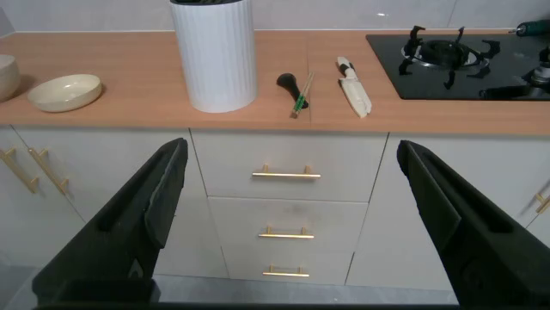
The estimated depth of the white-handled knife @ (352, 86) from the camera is 0.580 m.
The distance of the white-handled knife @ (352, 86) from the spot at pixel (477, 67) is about 0.346 m.
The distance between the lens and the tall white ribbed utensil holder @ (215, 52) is 0.464 m.
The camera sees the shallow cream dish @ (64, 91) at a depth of 0.612 m.
